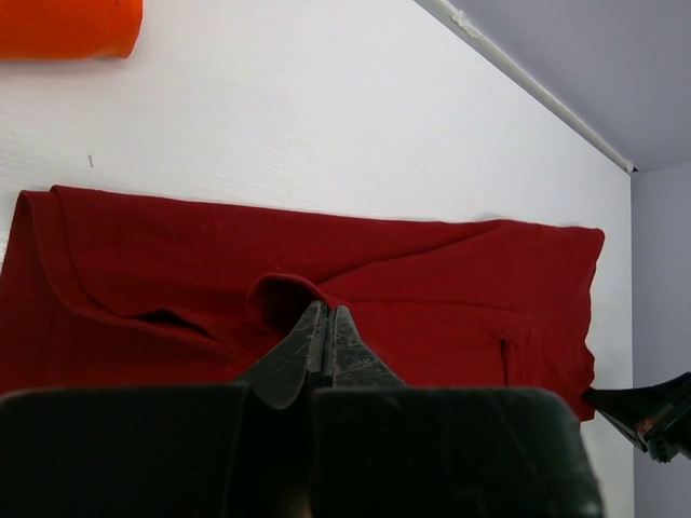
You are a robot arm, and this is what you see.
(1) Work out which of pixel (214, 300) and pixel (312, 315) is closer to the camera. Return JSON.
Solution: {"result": "pixel (312, 315)"}
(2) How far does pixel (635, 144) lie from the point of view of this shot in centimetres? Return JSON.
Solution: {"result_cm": 71.4}
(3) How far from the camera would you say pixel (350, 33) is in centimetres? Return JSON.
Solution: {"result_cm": 35.1}
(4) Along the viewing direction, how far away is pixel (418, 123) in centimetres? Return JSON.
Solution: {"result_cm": 39.9}
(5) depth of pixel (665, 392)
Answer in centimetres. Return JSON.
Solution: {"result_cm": 48.2}
